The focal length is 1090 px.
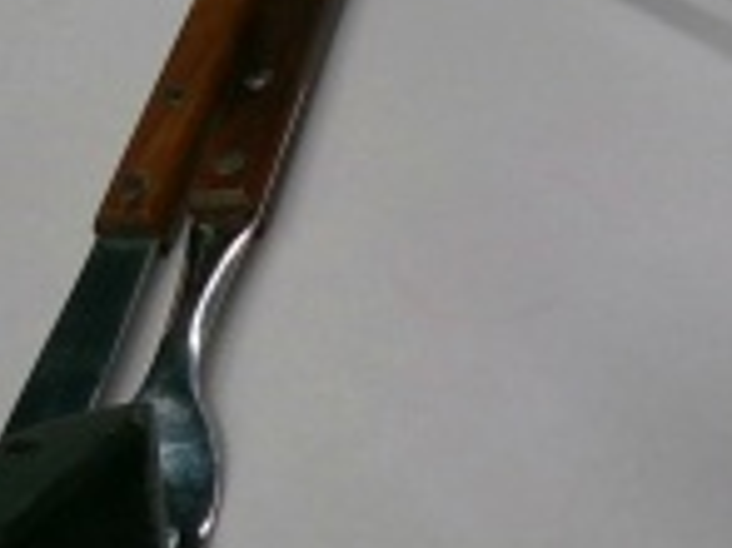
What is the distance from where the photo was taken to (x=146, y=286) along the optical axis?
0.205m

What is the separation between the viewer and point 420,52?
244 millimetres

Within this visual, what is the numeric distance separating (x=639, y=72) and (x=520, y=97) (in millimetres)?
25

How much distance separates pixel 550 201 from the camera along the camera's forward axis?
19.9 centimetres

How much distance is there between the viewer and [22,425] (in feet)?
0.614

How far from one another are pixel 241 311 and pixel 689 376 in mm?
81

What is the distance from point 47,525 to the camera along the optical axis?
7.9 centimetres

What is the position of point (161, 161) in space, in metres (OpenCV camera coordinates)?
(-0.037, -0.021, 0.220)

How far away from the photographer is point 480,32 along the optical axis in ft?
0.797

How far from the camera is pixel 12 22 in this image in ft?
0.984

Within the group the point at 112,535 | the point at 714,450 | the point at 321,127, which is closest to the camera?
the point at 112,535

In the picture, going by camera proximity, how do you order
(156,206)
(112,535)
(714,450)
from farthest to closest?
(156,206)
(714,450)
(112,535)

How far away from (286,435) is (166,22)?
0.453ft

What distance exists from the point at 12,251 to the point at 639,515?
0.140 metres

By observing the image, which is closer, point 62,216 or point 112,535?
point 112,535

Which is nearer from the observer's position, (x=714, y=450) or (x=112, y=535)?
(x=112, y=535)

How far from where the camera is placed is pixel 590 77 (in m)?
0.222

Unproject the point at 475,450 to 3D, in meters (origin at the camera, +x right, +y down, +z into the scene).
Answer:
(0.017, 0.027, 0.164)

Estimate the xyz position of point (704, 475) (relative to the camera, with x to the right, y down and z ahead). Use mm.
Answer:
(49, 29, 149)

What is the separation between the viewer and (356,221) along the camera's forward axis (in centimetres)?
20.9

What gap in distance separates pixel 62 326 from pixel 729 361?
0.377ft

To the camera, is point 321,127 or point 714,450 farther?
point 321,127

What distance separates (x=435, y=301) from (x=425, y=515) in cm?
4.3
